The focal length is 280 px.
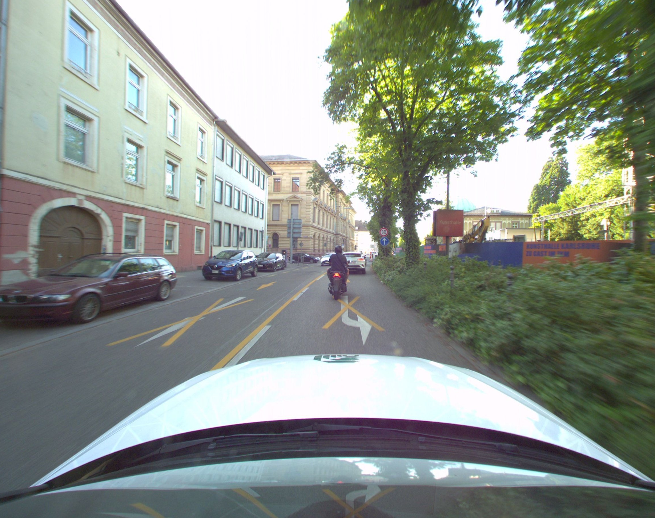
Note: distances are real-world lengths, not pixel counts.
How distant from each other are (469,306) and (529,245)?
9528 mm

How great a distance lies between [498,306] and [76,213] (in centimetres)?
1380

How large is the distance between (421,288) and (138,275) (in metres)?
7.61

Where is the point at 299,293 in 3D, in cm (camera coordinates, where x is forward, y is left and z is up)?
(1012, 101, -122)

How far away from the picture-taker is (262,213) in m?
33.6

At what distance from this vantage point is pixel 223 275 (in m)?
14.1

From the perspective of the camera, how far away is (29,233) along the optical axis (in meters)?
8.77

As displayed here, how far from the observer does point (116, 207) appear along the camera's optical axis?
1212 cm

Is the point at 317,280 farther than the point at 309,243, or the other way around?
the point at 309,243

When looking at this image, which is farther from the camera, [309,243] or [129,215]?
[309,243]

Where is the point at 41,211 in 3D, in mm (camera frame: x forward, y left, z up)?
(9122, 9255, 1520)

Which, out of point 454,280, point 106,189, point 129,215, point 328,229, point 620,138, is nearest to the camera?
point 620,138

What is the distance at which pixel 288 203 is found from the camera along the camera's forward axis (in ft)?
153

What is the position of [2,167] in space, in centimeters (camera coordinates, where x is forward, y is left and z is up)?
(803, 931, 259)

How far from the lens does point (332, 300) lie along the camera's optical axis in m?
8.67

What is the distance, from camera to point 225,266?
14.2 meters

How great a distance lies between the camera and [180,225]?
17137mm

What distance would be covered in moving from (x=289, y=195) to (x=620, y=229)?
150ft

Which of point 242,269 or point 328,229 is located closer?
point 242,269

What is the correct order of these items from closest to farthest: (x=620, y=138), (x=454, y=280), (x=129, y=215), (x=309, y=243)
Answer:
(x=620, y=138), (x=454, y=280), (x=129, y=215), (x=309, y=243)

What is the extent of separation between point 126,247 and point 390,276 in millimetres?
12410

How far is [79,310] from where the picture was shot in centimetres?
586

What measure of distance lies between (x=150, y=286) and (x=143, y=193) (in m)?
7.98
